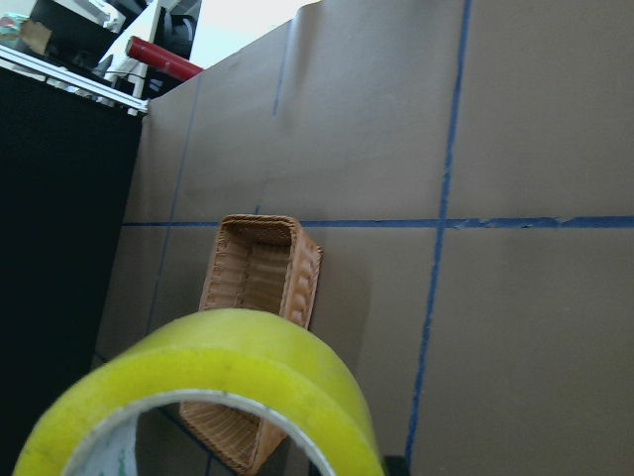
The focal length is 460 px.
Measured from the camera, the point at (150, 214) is 1274mm away.
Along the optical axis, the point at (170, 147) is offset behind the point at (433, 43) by 679mm.
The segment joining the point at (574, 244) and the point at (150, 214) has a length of 1116mm.
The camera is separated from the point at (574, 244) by 401mm.
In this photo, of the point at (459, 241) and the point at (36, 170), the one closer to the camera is the point at (459, 241).
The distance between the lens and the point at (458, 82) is 538mm.
